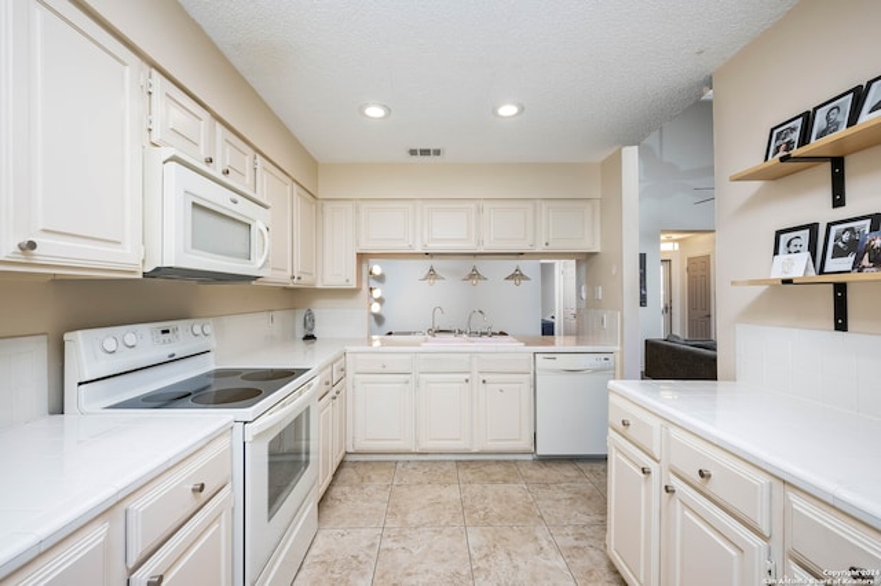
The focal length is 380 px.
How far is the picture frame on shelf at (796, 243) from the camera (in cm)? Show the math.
Endpoints: (774, 243), (817, 243)
Physical size ≈ 16.1 cm
Apparent size = 817 − 774 = 43 px
Distance from the camera = focal length × physical size ÷ apparent size = 380 × 16.1 ÷ 43 = 142.3 cm
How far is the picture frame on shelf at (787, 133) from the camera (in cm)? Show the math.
Endpoints: (809, 111), (765, 161)
Physical size ≈ 25.4 cm
Apparent size = √((809 − 765)² + (161 − 111)²) = 67 px
Distance from the camera = focal length × physical size ÷ apparent size = 380 × 25.4 ÷ 67 = 144.1 cm
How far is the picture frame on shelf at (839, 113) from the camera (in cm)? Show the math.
Endpoints: (862, 85), (810, 142)
Physical size ≈ 25.9 cm
Apparent size = √((862 − 810)² + (142 − 85)²) = 77 px
Distance from the camera = focal length × physical size ÷ apparent size = 380 × 25.9 ÷ 77 = 127.8 cm
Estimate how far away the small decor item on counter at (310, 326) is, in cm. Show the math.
Endpoints: (310, 308), (309, 341)
Physical size ≈ 28.5 cm
Apparent size = √((310 − 309)² + (341 − 308)²) = 33 px
Distance from the camera = focal length × physical size ÷ apparent size = 380 × 28.5 ÷ 33 = 328.2 cm
